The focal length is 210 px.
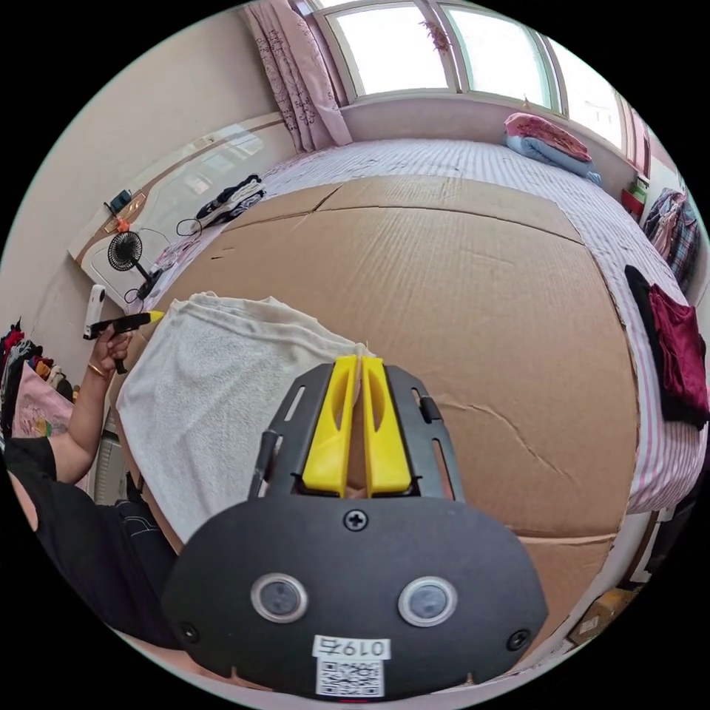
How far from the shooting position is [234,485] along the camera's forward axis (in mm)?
236

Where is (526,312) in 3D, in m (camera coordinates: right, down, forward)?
(0.275, -0.083, 0.270)

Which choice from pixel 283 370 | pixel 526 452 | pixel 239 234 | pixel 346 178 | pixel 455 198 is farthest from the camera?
pixel 346 178

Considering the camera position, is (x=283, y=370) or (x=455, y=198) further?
(x=455, y=198)

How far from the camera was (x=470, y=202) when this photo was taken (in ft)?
1.520

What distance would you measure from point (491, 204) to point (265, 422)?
79.3 centimetres

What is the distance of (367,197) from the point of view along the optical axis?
1.923 feet

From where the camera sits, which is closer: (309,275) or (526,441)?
(526,441)

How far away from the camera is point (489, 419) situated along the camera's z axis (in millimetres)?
220

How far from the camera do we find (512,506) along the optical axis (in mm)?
165

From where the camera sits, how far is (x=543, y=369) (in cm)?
22.4

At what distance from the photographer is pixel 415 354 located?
0.283 m

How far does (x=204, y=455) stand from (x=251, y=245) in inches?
26.47

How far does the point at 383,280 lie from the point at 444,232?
21.8cm

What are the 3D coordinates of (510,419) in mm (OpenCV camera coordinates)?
(189, 70, 212)

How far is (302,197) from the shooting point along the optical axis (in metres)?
0.763

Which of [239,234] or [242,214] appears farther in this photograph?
[242,214]

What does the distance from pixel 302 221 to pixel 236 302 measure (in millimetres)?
396

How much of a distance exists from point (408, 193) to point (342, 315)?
1.840ft

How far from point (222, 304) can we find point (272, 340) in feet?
0.783

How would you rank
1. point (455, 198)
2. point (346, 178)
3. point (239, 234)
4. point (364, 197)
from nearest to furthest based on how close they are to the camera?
point (455, 198) < point (364, 197) < point (239, 234) < point (346, 178)

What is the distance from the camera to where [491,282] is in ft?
1.022

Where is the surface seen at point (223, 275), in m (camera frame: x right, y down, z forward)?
(-0.434, -0.283, 0.560)
